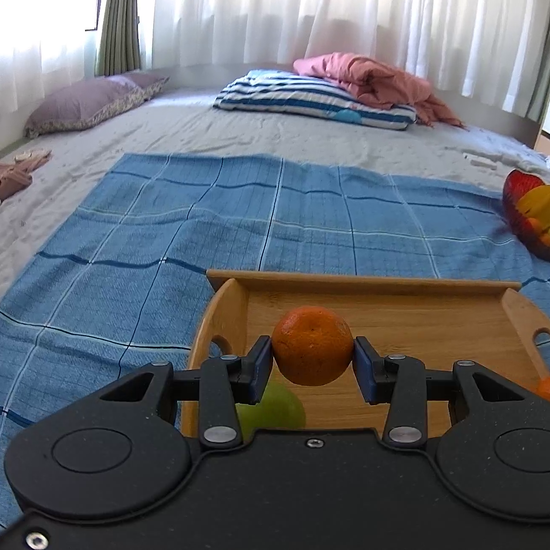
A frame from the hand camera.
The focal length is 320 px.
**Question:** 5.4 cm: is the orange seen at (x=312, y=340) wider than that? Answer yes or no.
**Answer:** no

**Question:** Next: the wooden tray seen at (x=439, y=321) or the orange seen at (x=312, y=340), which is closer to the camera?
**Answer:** orange

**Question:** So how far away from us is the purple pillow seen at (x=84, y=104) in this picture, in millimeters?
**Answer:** 782

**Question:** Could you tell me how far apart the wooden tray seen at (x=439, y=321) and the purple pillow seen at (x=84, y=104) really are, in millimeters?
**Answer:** 1232

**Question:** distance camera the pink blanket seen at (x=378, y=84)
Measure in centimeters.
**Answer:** 93.8

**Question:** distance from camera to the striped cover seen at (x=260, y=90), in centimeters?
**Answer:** 96.4

